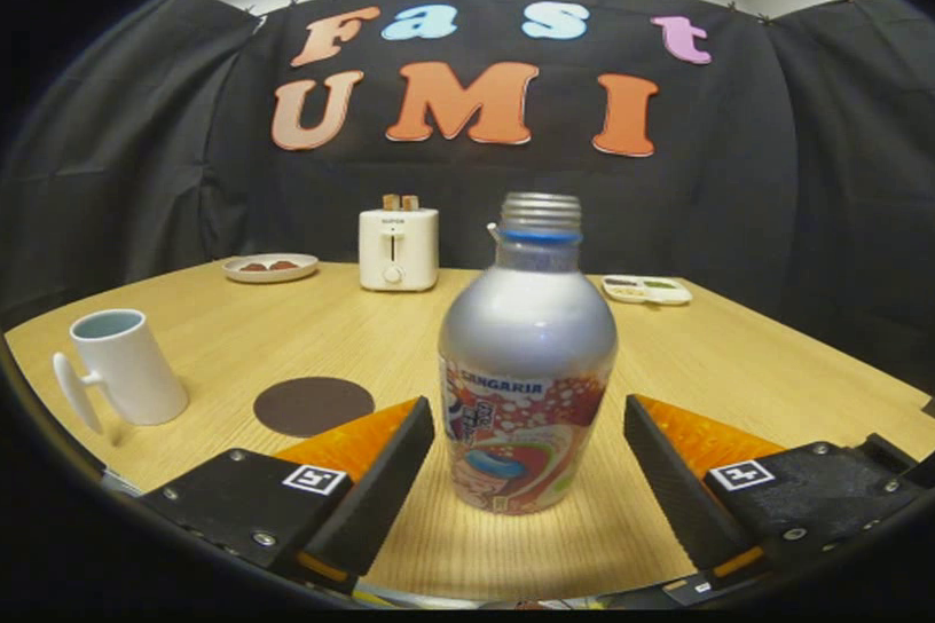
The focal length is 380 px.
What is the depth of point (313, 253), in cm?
88.5
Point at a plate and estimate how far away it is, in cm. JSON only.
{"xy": [305, 269], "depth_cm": 64.6}
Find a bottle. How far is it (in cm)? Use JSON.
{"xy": [529, 332], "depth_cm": 13.0}
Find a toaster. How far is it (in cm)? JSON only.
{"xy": [397, 227], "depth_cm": 59.0}
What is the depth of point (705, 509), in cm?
6.7
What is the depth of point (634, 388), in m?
0.339
